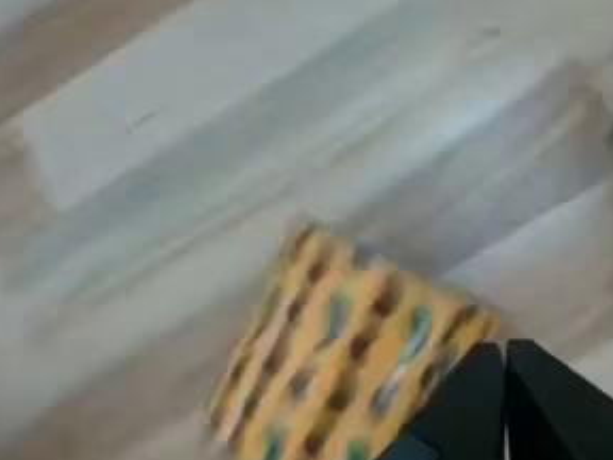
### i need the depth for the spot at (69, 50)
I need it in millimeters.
280 mm.

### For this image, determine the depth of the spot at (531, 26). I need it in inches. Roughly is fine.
9 in.

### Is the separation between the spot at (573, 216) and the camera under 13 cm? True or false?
False.

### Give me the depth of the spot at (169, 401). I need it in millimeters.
243 mm.

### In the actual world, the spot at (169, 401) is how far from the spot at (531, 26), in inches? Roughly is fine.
7 in.

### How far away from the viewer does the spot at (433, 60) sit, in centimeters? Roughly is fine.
23 cm.

